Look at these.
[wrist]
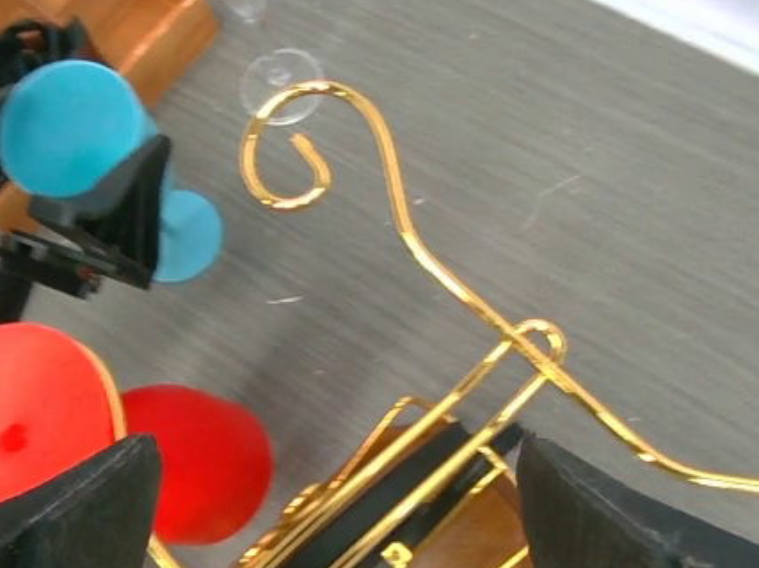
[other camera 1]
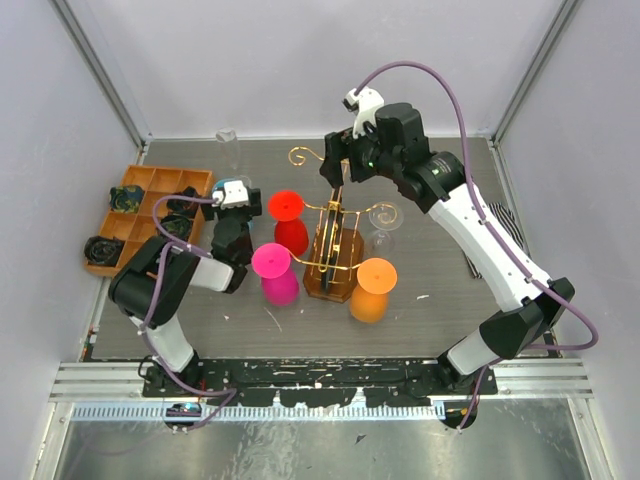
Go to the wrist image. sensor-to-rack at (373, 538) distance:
198 mm
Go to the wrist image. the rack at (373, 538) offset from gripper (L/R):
10 mm to the right
